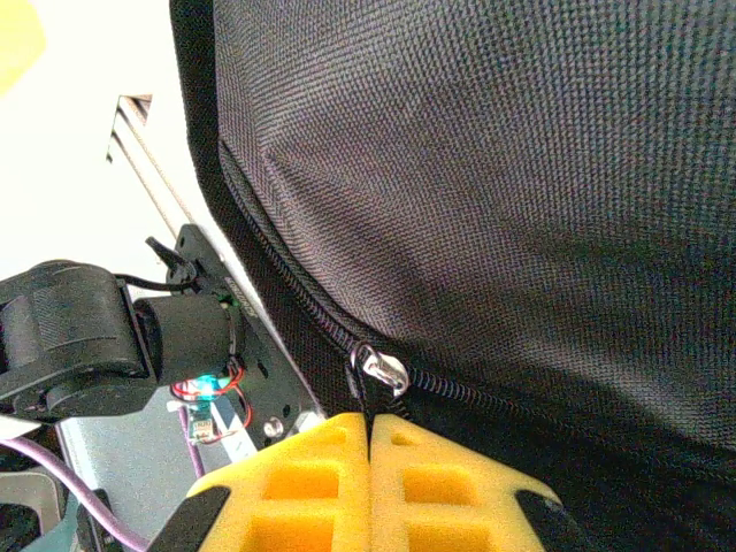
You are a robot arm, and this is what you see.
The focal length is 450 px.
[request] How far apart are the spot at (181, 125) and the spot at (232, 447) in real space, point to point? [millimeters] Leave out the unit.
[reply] 277
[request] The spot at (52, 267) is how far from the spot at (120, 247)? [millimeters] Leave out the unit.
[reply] 274
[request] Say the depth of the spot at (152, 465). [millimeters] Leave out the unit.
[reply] 473
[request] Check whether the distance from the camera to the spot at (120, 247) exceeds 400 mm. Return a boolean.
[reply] true
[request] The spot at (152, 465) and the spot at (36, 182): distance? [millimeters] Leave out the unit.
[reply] 334
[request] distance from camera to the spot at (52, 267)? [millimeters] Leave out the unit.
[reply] 255
